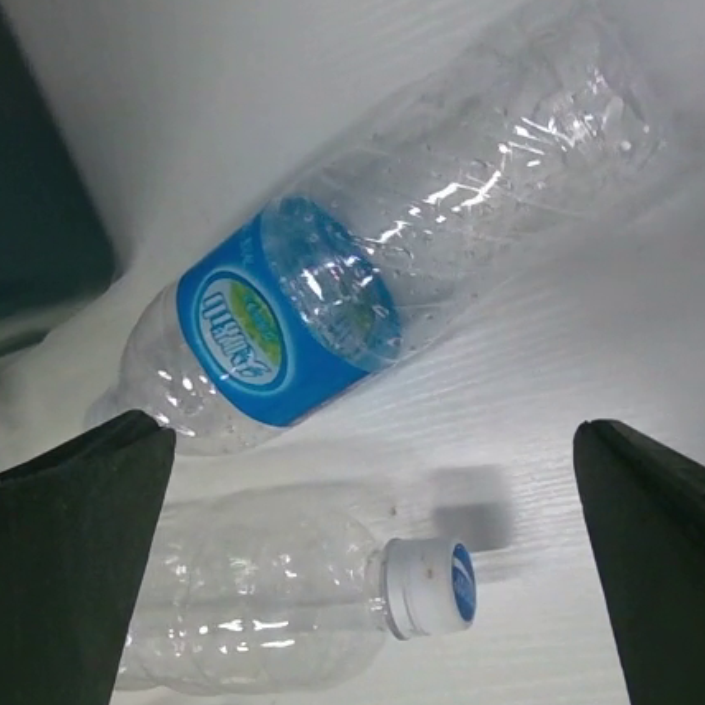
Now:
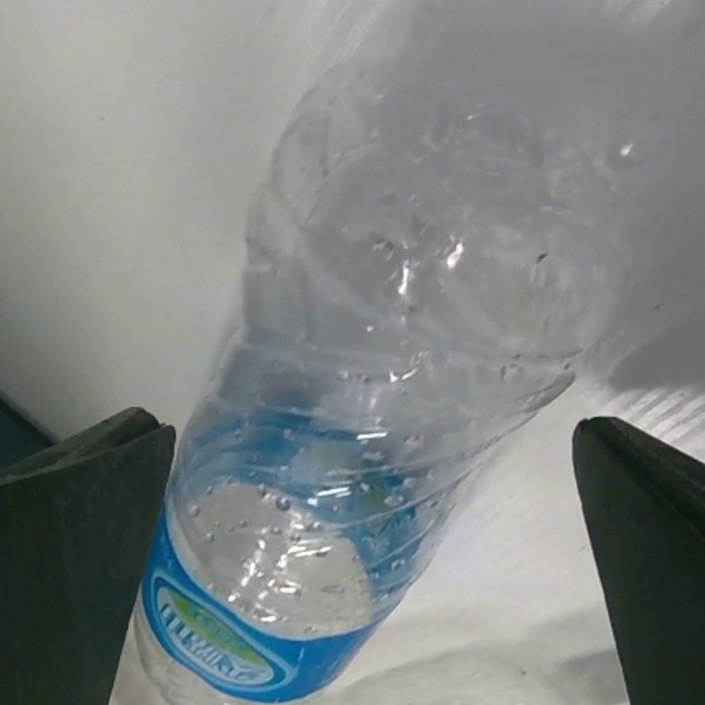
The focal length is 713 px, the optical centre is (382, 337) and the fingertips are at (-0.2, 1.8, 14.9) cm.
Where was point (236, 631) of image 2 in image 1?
[279, 323]
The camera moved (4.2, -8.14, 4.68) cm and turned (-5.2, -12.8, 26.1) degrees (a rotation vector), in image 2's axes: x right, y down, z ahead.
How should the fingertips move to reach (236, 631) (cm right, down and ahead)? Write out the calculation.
Same point in image 1: (279, 323)
Lens distortion: small
Without the rotation = (279, 323) rotated by (5.2, 12.8, -26.1) degrees = (423, 271)
Shift in y = 271 − 631 = -360 px
Pixels from centre = 271 − 337 = -66 px
Depth = (focal length × move down − pixels from centre × move ahead) / shift = (713 × (-8.14) − (-66) × 4.68) / (-360) = (-5803.82 − (-308.88)) / (-360) = -5494.94 / (-360) = 15.3 cm
Right of the camera = (x − centre x) × depth / focal length = (236 − 382) × 15.3 / 713 = -3.1 cm
Down from the camera = (y − centre y) × depth / focal length = (631 − 337) × 15.3 / 713 = 6.3 cm
Offset = (right, down, depth) − fingertips = (-3.1, 6.3, 15.3) − (-0.2, 1.8, 14.9) = (-2.9, 4.5, 0.4) cm
Would the fingertips close on that exact spot? no
